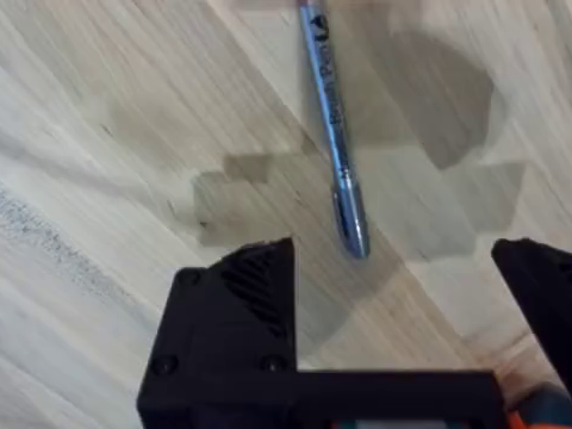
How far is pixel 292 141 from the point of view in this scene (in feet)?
0.733

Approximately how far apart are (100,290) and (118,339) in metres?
0.036

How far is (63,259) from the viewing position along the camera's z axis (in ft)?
0.786

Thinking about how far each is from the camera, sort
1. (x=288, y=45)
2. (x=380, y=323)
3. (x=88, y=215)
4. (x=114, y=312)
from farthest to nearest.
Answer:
1. (x=380, y=323)
2. (x=114, y=312)
3. (x=88, y=215)
4. (x=288, y=45)

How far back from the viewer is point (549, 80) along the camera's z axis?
8.74 inches

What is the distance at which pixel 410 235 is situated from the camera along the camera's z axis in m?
0.254

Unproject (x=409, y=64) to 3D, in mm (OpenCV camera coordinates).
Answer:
(61, -74, 213)

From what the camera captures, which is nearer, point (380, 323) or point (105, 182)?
point (105, 182)

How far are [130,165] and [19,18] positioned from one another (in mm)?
76

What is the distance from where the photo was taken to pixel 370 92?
8.53 inches

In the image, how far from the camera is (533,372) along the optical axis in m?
0.312

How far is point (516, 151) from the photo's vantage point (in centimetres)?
23.7

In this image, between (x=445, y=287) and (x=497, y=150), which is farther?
(x=445, y=287)

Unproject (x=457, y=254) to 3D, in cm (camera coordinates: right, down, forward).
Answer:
(10.5, 2.4, 26.2)

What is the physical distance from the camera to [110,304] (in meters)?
0.254

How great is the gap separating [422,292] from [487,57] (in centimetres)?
14.1

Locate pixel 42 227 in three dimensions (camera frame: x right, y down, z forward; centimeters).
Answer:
(-12.8, 0.7, 23.1)

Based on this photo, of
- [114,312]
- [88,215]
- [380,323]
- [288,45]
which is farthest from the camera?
[380,323]

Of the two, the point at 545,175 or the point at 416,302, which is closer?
the point at 545,175

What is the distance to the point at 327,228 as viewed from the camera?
0.247m

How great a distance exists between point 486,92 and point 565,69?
4.2cm

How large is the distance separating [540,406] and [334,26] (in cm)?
30.0

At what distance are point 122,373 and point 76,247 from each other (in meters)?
0.093
